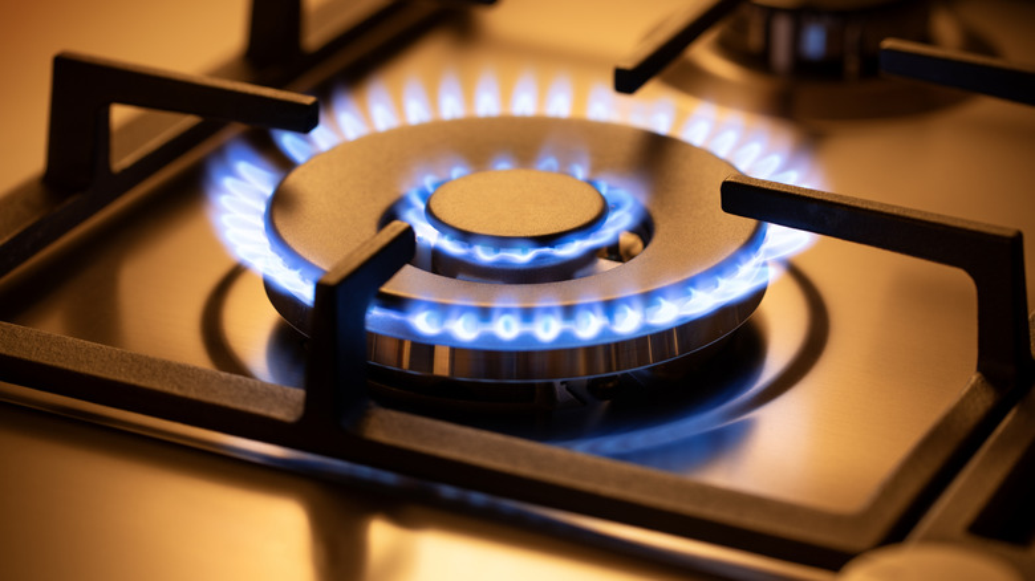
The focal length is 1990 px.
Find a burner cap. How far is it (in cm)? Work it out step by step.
Position in the image: (516, 208)
Endpoints: (426, 208), (607, 207)
Span in pixels = √((607 − 426)² + (208 − 207)²) = 181 px
Physical span ≈ 4.6 cm
Distance = focal length × physical span / span in pixels = 1990 × 4.6 / 181 = 50.6 cm
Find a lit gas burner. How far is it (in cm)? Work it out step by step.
Position in the image: (516, 232)
Endpoints: (222, 216), (803, 244)
Span in pixels = √((803 − 222)² + (244 − 216)²) = 582 px
Physical span ≈ 14.5 cm
Distance = focal length × physical span / span in pixels = 1990 × 14.5 / 582 = 49.6 cm
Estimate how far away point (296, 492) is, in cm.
43.5
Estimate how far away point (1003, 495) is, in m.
0.41
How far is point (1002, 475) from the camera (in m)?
0.41
